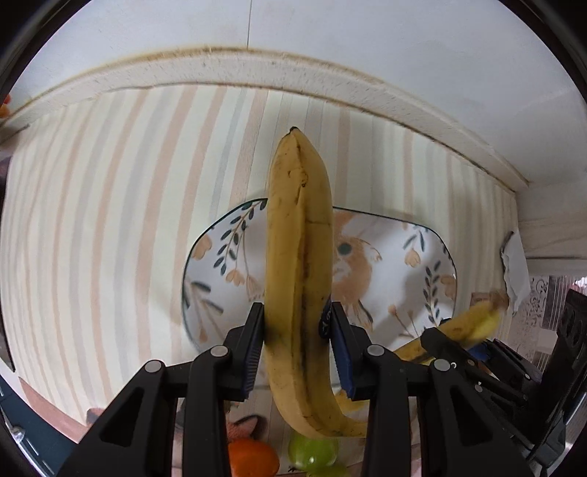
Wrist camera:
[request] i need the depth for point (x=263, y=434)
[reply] 0.189 m
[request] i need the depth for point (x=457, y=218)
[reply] 0.245 m
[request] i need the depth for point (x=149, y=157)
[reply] 0.174 m
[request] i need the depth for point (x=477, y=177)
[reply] 0.261 m
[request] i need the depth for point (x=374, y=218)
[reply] 0.188 m
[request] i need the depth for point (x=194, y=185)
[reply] 0.184 m
